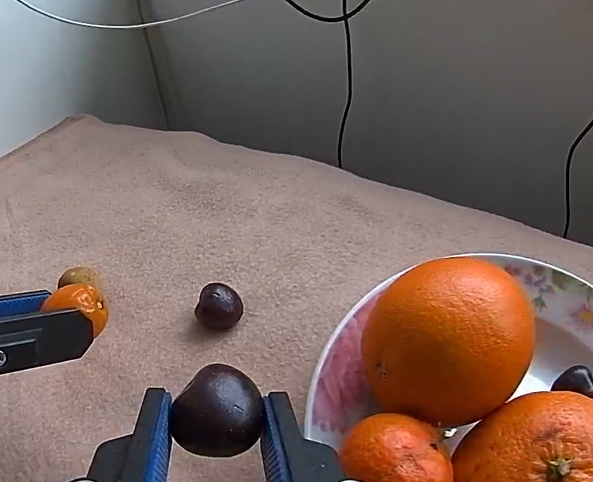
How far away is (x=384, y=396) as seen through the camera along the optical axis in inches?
6.06

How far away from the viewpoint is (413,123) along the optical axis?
0.43m

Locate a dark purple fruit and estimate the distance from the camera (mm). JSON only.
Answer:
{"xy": [215, 409], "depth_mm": 106}

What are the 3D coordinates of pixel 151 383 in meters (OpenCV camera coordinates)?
(-0.070, 0.070, 0.210)

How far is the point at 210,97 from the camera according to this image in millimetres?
543

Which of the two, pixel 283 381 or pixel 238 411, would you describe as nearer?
pixel 238 411

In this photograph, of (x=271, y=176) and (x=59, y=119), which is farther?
(x=59, y=119)

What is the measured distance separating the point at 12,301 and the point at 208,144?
25.4 cm

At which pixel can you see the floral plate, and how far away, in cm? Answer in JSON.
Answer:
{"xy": [575, 339], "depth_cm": 19.7}

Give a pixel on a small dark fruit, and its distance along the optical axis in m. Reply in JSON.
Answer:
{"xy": [576, 377], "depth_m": 0.173}

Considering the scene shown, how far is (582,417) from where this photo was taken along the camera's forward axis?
12.3 cm

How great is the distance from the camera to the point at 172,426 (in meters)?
0.11

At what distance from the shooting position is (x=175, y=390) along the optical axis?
20.7 centimetres

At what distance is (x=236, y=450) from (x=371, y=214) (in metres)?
0.22

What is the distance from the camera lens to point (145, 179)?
0.35 metres

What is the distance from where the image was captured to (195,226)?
0.30 meters

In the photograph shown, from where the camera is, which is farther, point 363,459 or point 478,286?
point 478,286

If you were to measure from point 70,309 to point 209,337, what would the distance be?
9.5 cm

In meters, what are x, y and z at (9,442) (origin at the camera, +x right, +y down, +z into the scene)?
(-0.138, 0.098, 0.177)

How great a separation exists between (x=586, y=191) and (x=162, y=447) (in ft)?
1.41
